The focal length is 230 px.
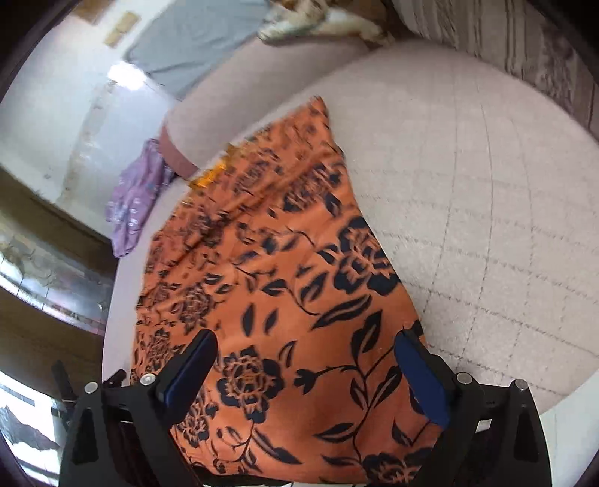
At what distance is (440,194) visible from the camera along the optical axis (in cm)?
15.8

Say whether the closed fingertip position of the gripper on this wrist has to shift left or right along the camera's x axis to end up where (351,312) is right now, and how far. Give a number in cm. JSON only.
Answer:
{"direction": "right", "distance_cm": 3.2}

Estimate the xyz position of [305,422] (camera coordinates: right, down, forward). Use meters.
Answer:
(0.001, 0.118, 0.140)

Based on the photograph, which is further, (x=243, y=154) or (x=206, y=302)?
(x=243, y=154)

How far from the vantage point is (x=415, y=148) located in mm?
191

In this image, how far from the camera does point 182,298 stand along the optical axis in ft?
0.937

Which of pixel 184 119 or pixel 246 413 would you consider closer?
pixel 246 413

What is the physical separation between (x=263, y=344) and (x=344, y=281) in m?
0.087

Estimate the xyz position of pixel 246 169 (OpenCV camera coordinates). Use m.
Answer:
(-0.094, -0.148, 0.338)

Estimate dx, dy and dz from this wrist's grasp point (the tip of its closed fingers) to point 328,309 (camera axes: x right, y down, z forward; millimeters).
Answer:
(17, -1, 40)

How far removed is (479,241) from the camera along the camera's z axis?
0.418 feet

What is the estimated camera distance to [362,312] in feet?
0.500

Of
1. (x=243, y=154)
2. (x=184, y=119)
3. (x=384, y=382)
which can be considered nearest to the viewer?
(x=384, y=382)

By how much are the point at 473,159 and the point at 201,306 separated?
33.1 centimetres

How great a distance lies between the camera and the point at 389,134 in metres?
0.219

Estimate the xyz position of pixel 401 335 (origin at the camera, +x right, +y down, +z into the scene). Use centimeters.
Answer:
(4.6, 3.5, 9.8)

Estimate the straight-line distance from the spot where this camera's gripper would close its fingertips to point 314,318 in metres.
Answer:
0.044

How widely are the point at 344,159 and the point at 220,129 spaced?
512 millimetres

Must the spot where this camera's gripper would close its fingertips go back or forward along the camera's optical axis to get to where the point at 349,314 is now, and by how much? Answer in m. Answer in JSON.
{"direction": "forward", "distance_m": 0.029}

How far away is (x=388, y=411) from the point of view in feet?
0.381

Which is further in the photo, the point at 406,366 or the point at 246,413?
the point at 246,413

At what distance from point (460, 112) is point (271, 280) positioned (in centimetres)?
28.2

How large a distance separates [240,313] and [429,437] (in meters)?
0.194

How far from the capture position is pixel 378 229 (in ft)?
0.598

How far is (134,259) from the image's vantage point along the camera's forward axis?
590 mm

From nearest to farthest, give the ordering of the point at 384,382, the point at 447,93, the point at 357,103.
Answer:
1. the point at 384,382
2. the point at 447,93
3. the point at 357,103

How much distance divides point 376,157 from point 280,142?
16.8 cm
